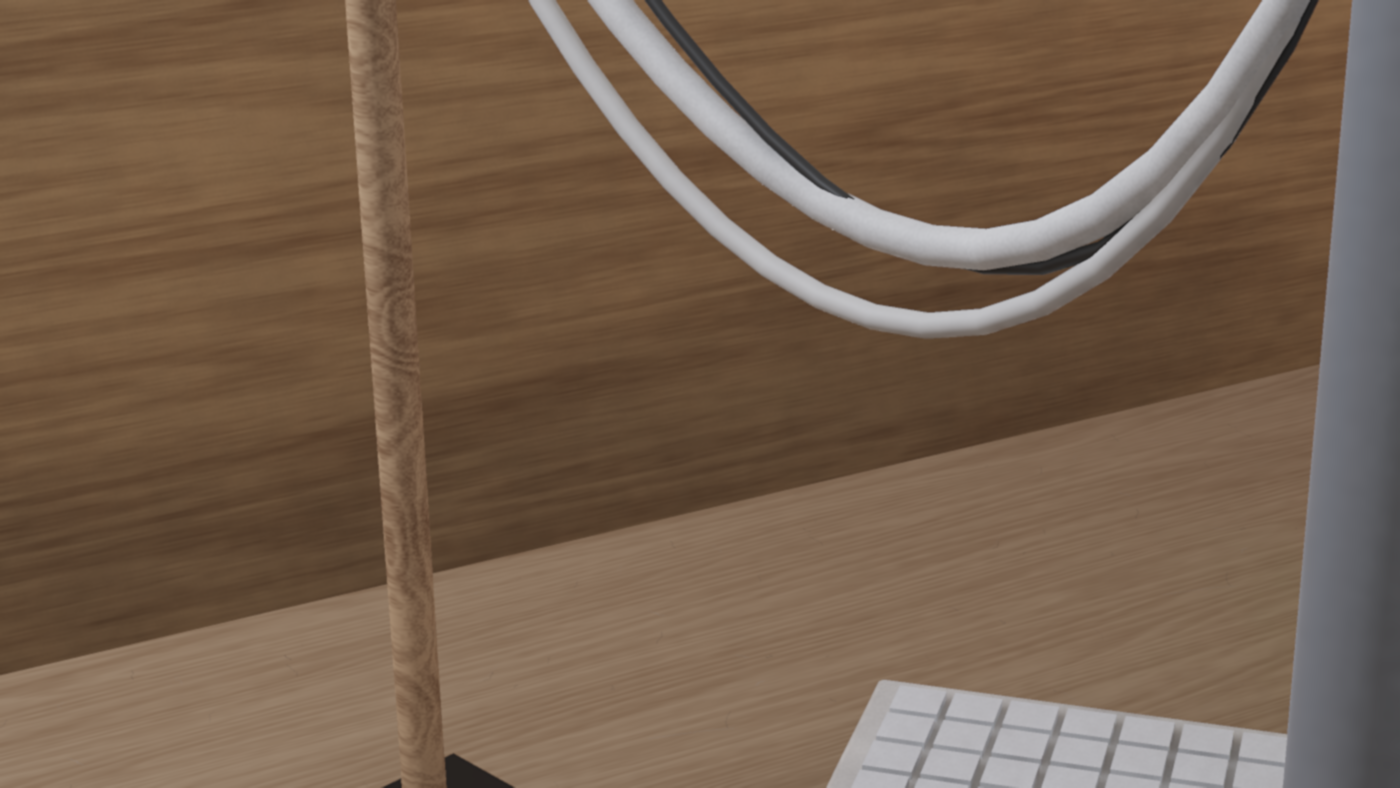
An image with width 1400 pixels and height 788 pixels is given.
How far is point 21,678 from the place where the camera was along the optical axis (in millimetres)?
844

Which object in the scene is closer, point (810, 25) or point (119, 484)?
point (119, 484)

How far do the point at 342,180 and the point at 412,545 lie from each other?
32.7 centimetres

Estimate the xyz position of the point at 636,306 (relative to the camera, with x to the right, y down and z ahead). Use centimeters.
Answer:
(-2.8, -3.9, 104.9)

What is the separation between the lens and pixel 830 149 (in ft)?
3.515

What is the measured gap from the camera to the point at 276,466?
0.991 meters

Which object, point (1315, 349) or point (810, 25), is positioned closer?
point (810, 25)

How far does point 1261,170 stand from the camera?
1.200 m

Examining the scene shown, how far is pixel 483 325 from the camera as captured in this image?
1016 mm

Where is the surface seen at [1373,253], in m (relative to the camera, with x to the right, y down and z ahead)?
(0.117, -0.024, 0.408)

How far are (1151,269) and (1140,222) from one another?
0.745 metres

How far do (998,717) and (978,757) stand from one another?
0.106 ft

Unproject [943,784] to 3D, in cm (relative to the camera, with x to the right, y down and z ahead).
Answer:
(7.6, 12.2, 73.5)

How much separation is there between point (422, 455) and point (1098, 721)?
0.824ft

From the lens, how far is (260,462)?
987 millimetres

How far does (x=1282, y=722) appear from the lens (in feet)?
2.630

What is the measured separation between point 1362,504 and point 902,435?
0.722 m

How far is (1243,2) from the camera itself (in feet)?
3.800

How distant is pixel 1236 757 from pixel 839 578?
0.200m

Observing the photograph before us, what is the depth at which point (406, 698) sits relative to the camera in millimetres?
689

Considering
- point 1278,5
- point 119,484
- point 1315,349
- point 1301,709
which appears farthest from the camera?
point 1315,349

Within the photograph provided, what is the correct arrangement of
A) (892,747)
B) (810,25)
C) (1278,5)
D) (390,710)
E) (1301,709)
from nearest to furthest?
(1278,5)
(1301,709)
(892,747)
(390,710)
(810,25)
